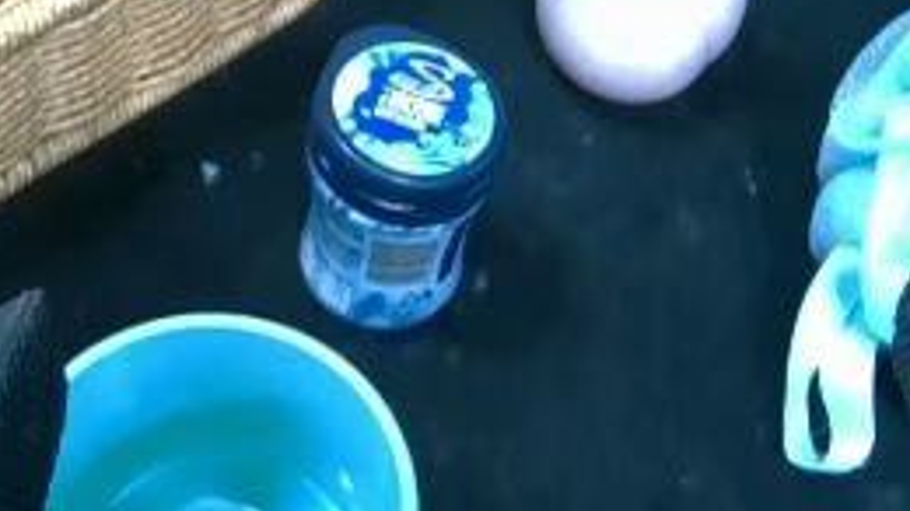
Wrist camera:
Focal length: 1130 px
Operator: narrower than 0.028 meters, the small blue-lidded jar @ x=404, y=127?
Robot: no
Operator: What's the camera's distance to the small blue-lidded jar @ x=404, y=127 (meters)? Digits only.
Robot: 0.275
